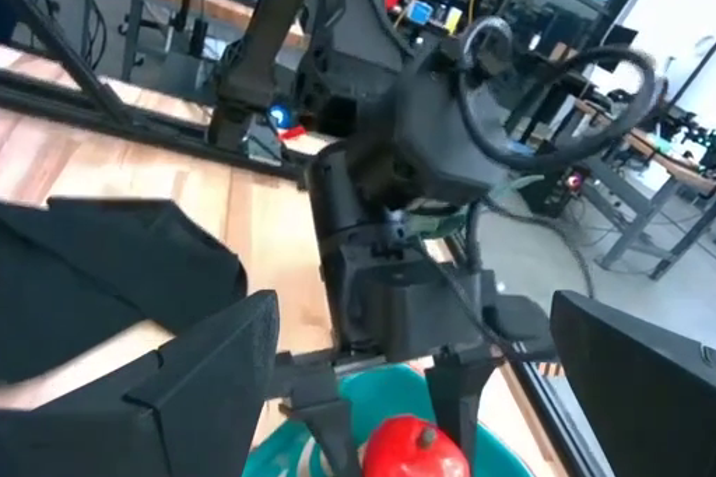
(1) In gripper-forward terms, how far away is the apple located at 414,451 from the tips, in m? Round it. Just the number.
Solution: 0.08
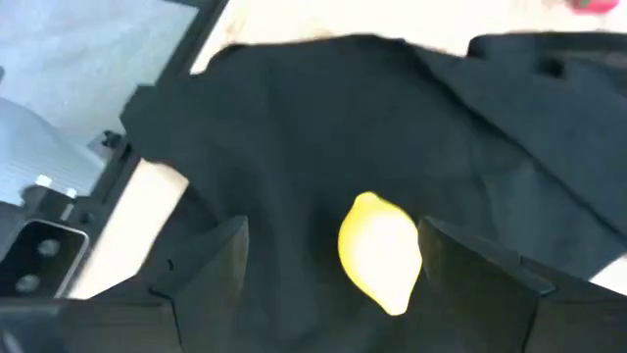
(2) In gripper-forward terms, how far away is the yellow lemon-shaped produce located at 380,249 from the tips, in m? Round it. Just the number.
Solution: 0.04
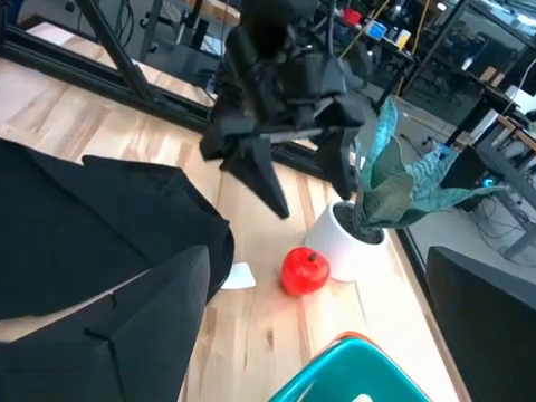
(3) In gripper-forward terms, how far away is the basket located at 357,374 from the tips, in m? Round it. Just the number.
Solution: 0.15
